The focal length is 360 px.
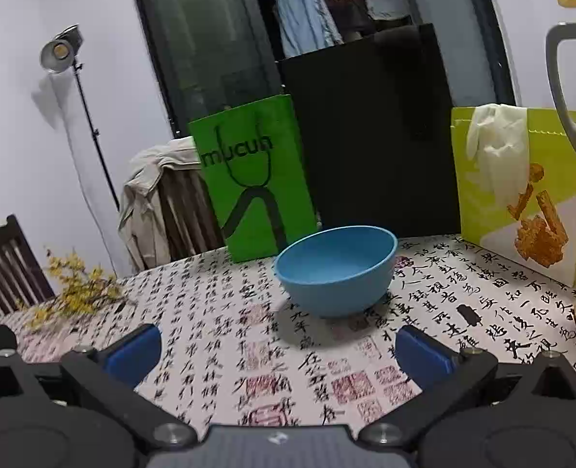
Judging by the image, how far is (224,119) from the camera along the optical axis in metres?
0.595

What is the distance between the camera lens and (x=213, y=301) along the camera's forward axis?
0.563 meters

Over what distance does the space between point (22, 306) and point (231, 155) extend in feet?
3.487

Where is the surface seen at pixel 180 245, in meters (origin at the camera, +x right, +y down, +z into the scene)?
(-0.438, 0.047, 1.421)

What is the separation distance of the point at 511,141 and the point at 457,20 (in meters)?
2.472

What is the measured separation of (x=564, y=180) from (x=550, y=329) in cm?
16.0

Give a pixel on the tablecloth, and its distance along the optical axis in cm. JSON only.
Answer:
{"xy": [259, 343], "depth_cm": 42.4}

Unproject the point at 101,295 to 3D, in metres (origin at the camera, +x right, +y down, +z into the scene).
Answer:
(-0.373, 0.121, 0.647)

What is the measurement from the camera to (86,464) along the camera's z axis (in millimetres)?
41

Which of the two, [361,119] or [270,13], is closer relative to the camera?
[361,119]

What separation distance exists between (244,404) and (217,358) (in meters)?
0.098

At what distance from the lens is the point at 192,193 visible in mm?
1376

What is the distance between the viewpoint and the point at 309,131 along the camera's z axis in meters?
0.582

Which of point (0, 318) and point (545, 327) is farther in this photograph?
point (0, 318)

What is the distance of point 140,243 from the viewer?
1362mm

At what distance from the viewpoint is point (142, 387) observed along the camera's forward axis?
389mm

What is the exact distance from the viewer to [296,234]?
0.655 m
